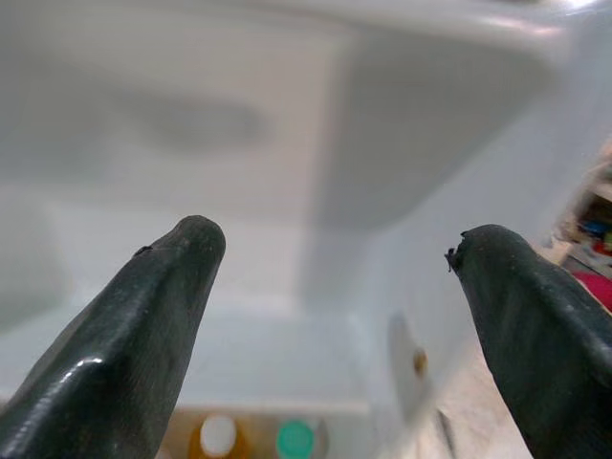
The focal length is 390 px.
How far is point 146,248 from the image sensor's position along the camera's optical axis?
0.272 feet

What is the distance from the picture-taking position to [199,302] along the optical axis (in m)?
0.085

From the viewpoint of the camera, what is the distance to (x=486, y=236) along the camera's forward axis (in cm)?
9.2

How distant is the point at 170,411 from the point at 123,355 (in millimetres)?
24

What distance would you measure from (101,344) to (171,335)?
0.050 feet

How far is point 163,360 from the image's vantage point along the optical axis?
0.067m

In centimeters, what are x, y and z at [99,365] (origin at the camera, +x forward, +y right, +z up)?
(5.4, -2.9, -2.0)

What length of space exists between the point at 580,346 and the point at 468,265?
0.036 m

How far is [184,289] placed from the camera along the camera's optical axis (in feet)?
0.247

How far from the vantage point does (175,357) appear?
7.3 cm

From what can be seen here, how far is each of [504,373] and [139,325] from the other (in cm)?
7.0

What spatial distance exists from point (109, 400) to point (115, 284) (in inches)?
0.78

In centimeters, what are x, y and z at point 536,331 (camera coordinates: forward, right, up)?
(6.9, 4.1, -1.9)

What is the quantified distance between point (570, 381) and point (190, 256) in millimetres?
71

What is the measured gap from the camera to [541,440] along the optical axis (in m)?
0.069

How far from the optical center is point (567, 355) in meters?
0.061

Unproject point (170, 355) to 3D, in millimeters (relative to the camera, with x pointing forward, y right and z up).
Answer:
(70, -25, -24)

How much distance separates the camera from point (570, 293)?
0.067 meters
